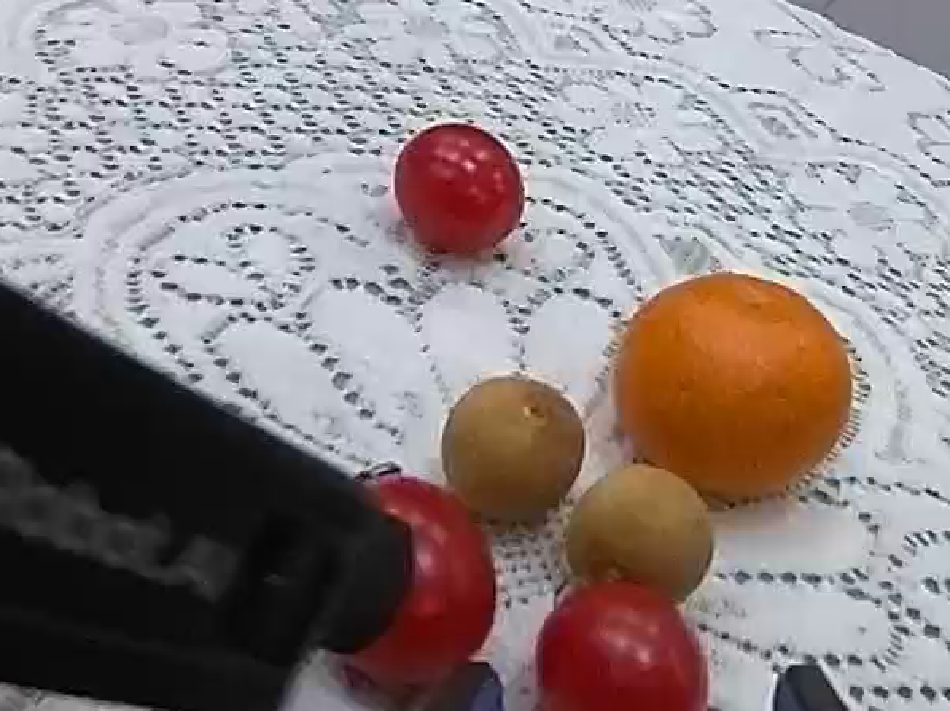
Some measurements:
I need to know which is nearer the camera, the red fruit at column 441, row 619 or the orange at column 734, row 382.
red fruit
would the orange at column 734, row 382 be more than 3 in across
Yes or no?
No
